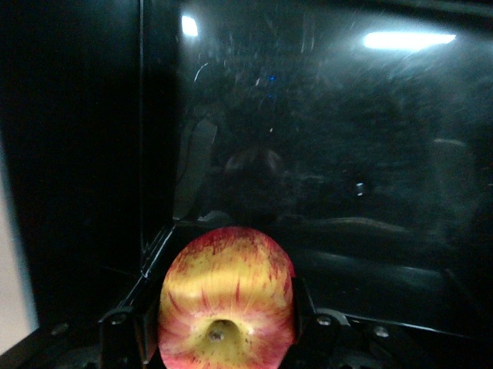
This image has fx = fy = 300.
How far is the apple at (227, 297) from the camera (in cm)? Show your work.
Real size ≈ 5.5 cm
Edge pixels: (160, 297), (292, 297)
Size in the image = 292 - 160 = 132 px
Depth = focal length × real size / size in the image = 300 × 5.5 / 132 = 12.5 cm
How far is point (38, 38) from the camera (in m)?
0.11
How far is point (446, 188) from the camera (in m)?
0.19
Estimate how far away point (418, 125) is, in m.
0.18
